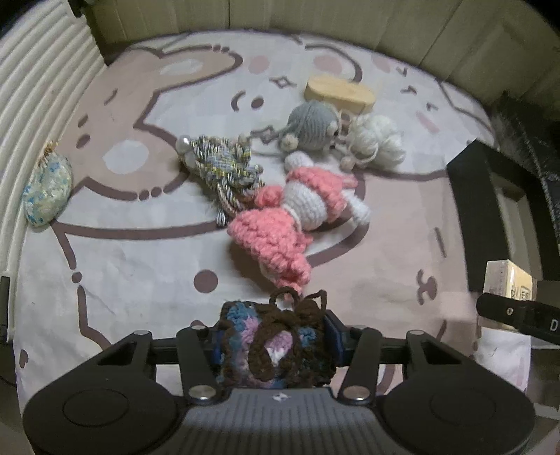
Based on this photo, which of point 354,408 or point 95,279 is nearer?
point 354,408

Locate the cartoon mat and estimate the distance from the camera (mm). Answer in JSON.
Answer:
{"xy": [140, 251], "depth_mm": 227}

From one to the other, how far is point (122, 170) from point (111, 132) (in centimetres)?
7.7

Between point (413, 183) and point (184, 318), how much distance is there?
0.957 ft

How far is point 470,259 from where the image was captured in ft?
0.81

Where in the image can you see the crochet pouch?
(274, 346)

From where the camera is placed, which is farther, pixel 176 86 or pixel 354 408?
pixel 176 86

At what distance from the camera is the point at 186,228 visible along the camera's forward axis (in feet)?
0.78

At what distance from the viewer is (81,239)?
224 mm

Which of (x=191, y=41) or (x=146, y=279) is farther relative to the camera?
(x=191, y=41)

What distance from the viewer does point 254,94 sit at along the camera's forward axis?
30.1 cm

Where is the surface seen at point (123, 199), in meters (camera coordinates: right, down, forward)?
(-0.170, -0.060, 0.241)

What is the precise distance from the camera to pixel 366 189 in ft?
0.92

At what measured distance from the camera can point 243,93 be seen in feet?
0.99

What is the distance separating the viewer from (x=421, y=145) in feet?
0.99

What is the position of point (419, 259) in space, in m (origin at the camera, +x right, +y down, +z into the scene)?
(0.151, 0.004, 0.258)

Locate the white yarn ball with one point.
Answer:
[377,142]

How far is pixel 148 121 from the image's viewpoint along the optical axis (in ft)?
0.90

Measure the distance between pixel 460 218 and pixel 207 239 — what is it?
0.29 metres
